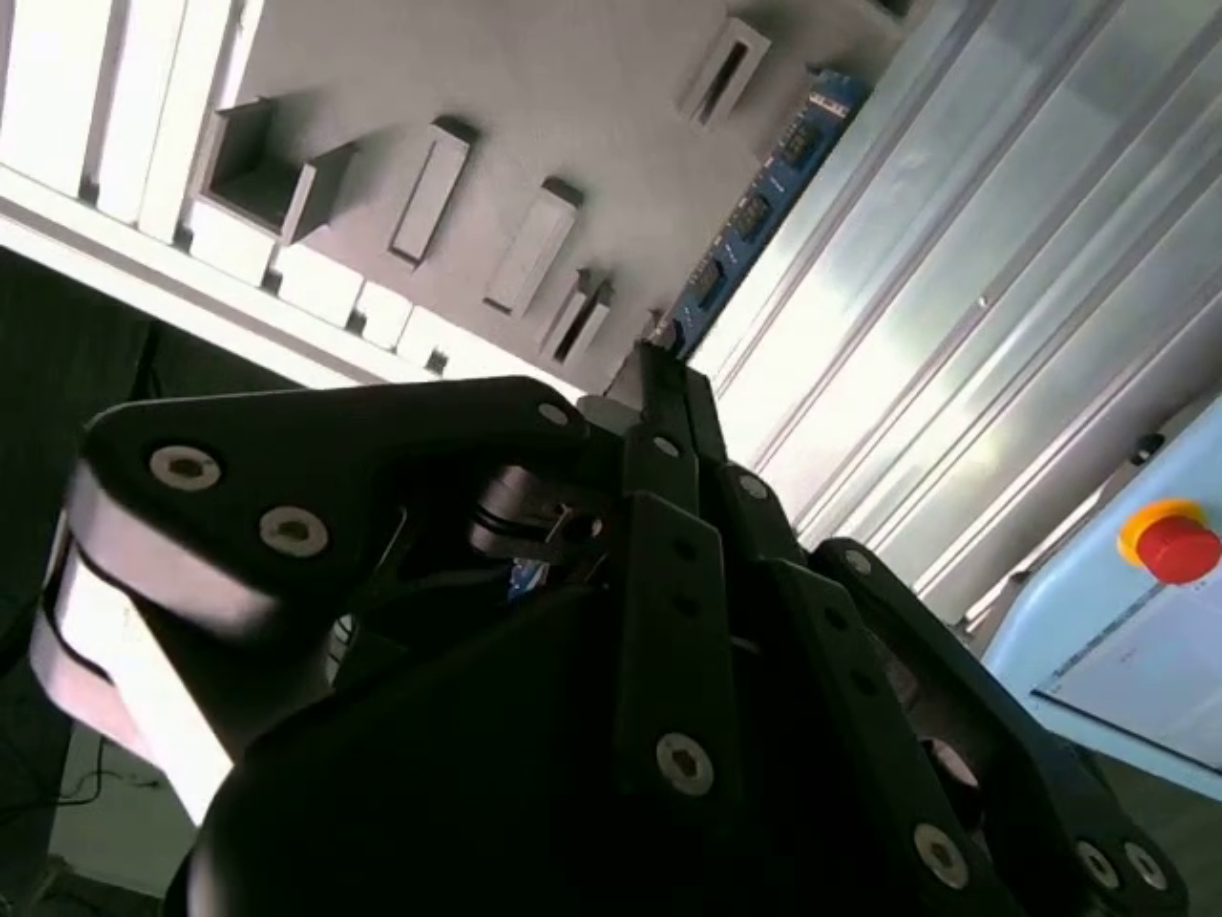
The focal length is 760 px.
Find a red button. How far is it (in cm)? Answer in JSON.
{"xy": [1177, 549], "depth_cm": 31.8}
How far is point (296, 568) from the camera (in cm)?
7.1
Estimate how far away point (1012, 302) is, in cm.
32.6
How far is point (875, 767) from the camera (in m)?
0.075
